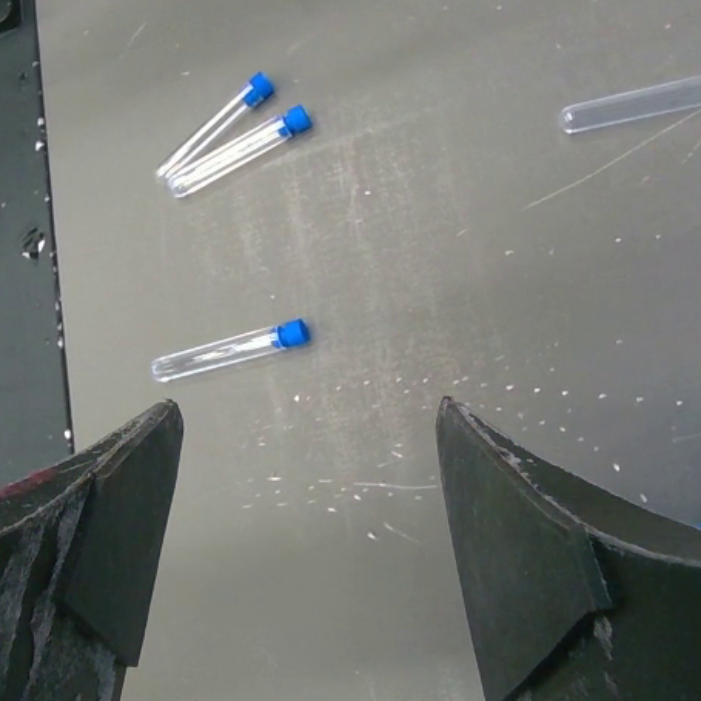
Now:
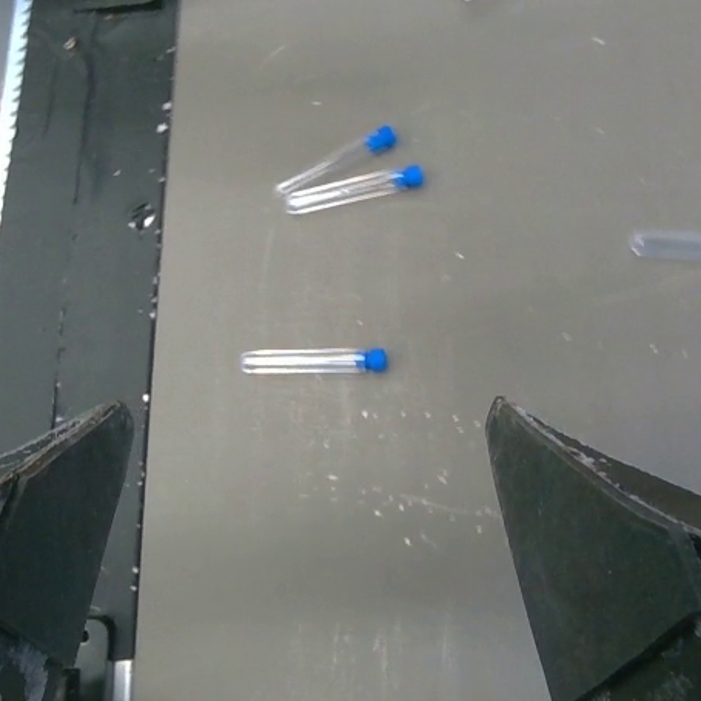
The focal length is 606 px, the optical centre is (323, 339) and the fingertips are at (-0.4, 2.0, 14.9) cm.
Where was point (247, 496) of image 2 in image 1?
[187, 520]
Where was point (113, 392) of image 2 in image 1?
[34, 435]
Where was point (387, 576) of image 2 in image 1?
[356, 582]
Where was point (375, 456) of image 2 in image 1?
[316, 444]
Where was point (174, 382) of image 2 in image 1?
[93, 410]
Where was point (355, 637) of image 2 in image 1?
[332, 662]
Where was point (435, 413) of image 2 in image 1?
[374, 379]
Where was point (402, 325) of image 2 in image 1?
[319, 288]
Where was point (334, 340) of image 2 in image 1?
[248, 323]
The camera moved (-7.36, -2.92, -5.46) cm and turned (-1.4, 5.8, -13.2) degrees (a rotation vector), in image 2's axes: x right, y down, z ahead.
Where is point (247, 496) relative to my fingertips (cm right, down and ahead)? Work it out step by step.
Match in image 1: (187, 520)
Lens distortion: small
Without the rotation = (187, 520) rotated by (1.4, -5.8, 13.2) degrees = (85, 466)
Disparity in x = 85 - 247 = -162 px
Pixels from centre = 85 - 323 = -238 px
Depth = (focal length × move right - pixels from centre × move ahead) / disparity = (606 × (-7.36) - (-238) × (-5.46)) / (-162) = (-4460.16 - 1299.48) / (-162) = -5759.64 / (-162) = 35.6 cm
Right of the camera = (x - centre x) × depth / focal length = (247 - 323) × 35.6 / 606 = -4.5 cm
Down from the camera = (y - centre y) × depth / focal length = (496 - 339) × 35.6 / 606 = 9.2 cm
Offset = (right, down, depth) - fingertips = (-4.5, 9.2, 35.6) - (-0.4, 2.0, 14.9) = (-4.1, 7.2, 20.7) cm
Between the fingers? no
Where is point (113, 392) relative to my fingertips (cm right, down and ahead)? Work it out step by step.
Match in image 1: (34, 435)
Lens distortion: small
Without the rotation = (34, 435) rotated by (1.4, -5.8, 13.2) degrees = (-58, 346)
Disparity in x = -58 - 113 = -171 px
Pixels from centre = -58 - 323 = -381 px
Depth = (focal length × move right - pixels from centre × move ahead) / disparity = (606 × (-7.36) - (-381) × (-5.46)) / (-171) = (-4460.16 - 2080.26) / (-171) = -6540.42 / (-171) = 38.2 cm
Right of the camera = (x - centre x) × depth / focal length = (113 - 323) × 38.2 / 606 = -13.2 cm
Down from the camera = (y - centre y) × depth / focal length = (392 - 339) × 38.2 / 606 = 3.3 cm
Offset = (right, down, depth) - fingertips = (-13.2, 3.3, 38.2) - (-0.4, 2.0, 14.9) = (-12.8, 1.3, 23.3) cm
Between the fingers? no
